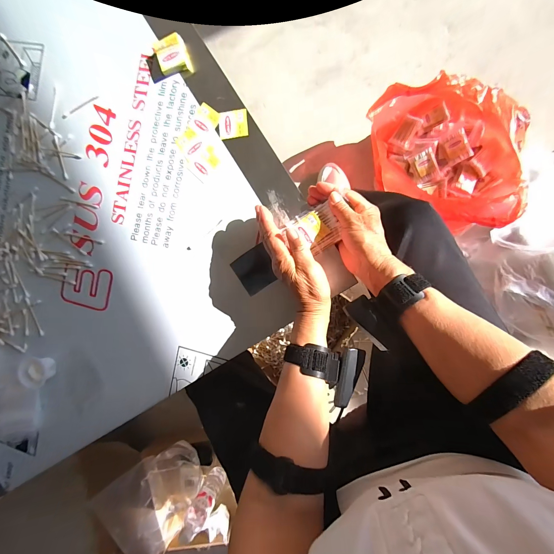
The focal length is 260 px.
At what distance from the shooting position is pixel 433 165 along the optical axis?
0.674 meters

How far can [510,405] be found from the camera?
8.82 inches

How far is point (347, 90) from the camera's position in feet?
2.685

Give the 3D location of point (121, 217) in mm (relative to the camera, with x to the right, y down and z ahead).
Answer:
(-252, -96, 427)

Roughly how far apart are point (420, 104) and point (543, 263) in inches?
19.10

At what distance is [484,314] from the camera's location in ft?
1.024

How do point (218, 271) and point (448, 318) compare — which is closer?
point (448, 318)

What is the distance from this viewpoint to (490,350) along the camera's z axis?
9.39 inches

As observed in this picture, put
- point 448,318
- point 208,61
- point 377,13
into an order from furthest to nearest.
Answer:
point 377,13, point 208,61, point 448,318

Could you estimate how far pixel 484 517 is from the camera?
15.1cm

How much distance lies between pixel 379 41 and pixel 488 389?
995 mm

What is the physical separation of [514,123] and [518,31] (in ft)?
1.276

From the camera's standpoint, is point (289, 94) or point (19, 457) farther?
point (289, 94)

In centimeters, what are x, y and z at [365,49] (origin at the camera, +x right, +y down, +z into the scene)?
(27.1, -69.4, 80.6)

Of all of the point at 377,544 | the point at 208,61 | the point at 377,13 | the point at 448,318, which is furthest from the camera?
the point at 377,13

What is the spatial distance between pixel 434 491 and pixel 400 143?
30.80 inches

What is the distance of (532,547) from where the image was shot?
0.133 metres

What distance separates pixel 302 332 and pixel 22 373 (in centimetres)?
46.7

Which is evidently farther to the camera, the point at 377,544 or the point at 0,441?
the point at 0,441

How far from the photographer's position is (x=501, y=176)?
0.637 meters

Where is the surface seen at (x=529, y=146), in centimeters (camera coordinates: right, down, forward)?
(69.8, -36.0, 72.9)

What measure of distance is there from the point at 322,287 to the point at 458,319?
140 millimetres

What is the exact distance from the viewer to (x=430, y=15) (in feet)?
2.515
